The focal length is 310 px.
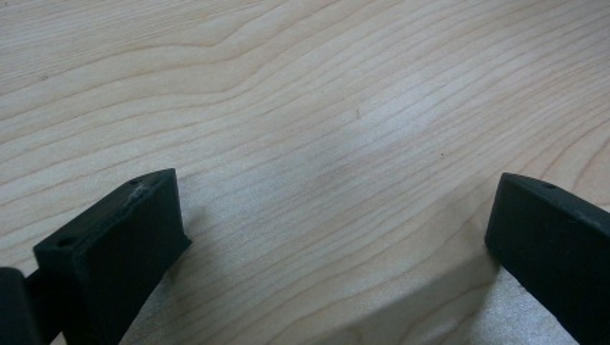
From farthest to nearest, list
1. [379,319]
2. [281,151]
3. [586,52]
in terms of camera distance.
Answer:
1. [586,52]
2. [281,151]
3. [379,319]

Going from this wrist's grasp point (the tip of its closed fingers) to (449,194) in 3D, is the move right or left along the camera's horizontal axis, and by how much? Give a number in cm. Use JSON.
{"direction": "right", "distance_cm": 3.8}

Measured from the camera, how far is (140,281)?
0.221 feet

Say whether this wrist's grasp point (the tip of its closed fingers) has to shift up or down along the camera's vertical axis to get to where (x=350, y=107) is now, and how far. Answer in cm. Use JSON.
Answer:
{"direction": "up", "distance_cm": 3.2}

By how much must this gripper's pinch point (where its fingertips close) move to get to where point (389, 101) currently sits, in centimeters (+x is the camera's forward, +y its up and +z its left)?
(0.4, 3.4, -2.2)

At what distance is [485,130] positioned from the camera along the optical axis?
4.43 inches

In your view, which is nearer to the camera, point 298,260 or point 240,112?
point 298,260

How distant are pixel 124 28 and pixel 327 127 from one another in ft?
0.321

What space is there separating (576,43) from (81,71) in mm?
203

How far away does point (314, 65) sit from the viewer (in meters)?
0.124

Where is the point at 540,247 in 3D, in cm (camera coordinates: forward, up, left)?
(7.0, -1.7, -5.3)

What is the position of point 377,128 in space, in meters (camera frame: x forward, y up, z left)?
(0.112, 0.016, -0.026)

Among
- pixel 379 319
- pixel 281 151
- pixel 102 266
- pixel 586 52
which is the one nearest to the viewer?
pixel 102 266

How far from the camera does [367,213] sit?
3.90 inches

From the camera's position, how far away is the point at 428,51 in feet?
0.420

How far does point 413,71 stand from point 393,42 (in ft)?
0.054

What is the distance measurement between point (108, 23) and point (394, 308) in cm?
15.6

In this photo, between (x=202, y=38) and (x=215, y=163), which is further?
(x=202, y=38)

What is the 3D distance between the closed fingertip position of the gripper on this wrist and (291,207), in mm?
20

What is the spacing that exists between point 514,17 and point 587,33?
0.030 meters

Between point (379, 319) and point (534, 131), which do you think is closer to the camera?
point (379, 319)

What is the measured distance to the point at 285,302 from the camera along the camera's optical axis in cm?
8.8

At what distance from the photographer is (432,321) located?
0.284ft

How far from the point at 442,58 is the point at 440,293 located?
9.1 centimetres

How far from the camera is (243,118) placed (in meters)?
0.113

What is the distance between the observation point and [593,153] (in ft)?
0.357

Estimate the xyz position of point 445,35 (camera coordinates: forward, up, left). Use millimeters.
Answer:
(132, 59, -59)
